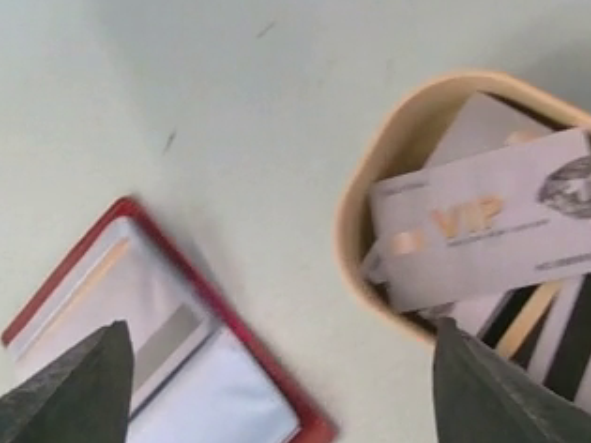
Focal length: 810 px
how far away is the card holder near [173, 402] from the credit cards near [537, 250]
A) 31.9 cm
B) 9.9 cm
C) 17.7 cm

C

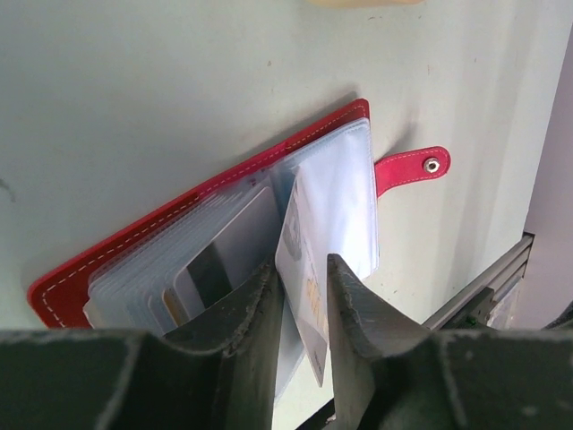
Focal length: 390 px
how far away is the red card holder near [341, 193] from the pale worktop near [104, 107]
A) 10.4 cm
B) 5.2 cm

A

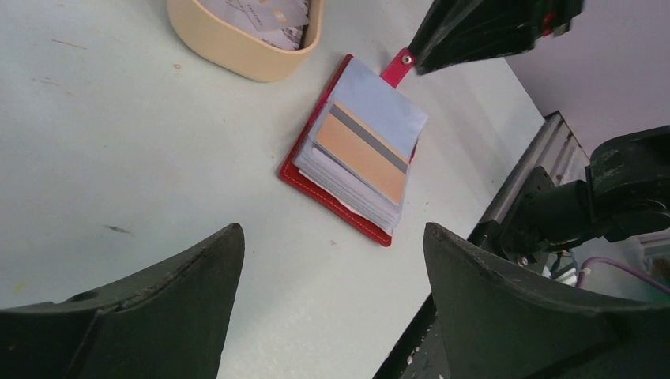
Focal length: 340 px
how far away is the beige oval tray near [230, 55] from the spot at pixel [249, 294]
A) 29.7 cm
B) 15.6 cm

B

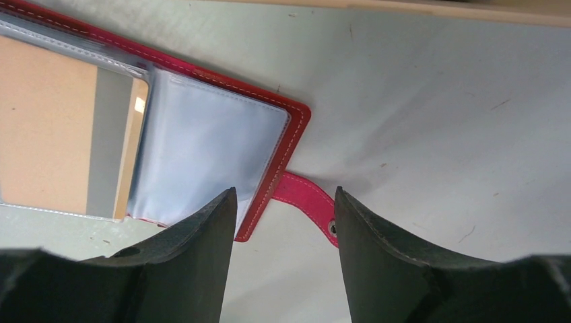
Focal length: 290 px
how far away is the spot at pixel [142, 302] from the spot at pixel [506, 102]
A) 17.9 cm
B) 32.3 cm
C) 58.3 cm
D) 105.2 cm

A

